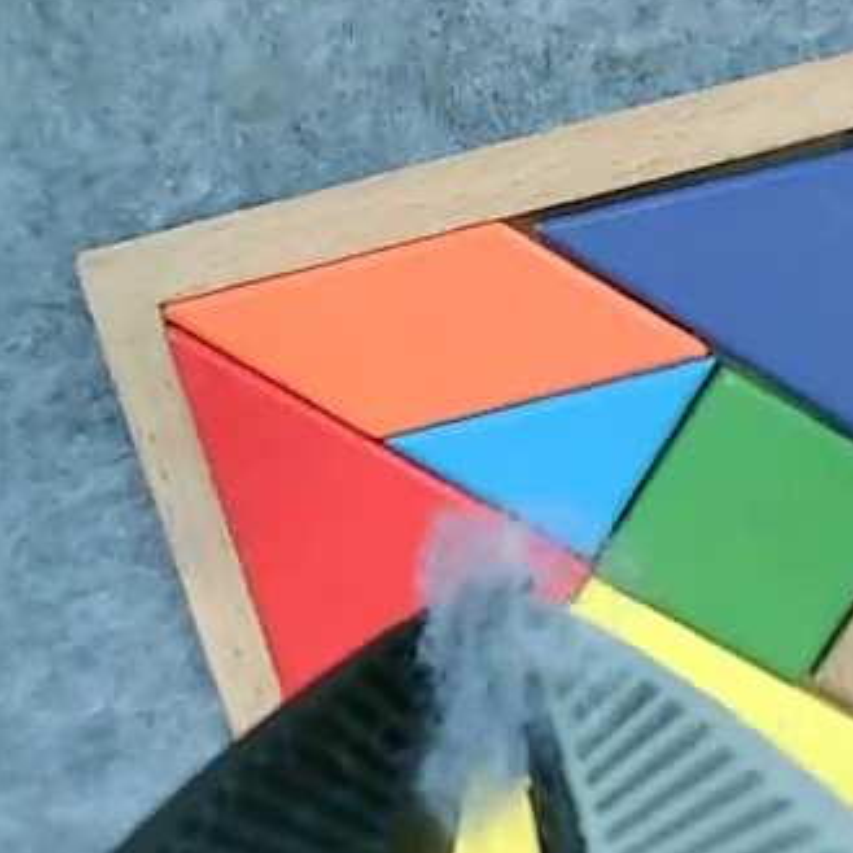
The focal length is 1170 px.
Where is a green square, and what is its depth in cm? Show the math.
Location: (763, 522)
Endpoints: (701, 630), (824, 423)
Size in the image = sqrt((824 - 701)^2 + (630 - 423)^2) = 241 px
Real size ≈ 3.4 cm
Depth = focal length * real size / size in the image = 1170 * 3.4 / 241 = 16.5 cm
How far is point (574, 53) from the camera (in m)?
0.162
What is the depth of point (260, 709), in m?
0.171
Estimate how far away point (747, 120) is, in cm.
15.5
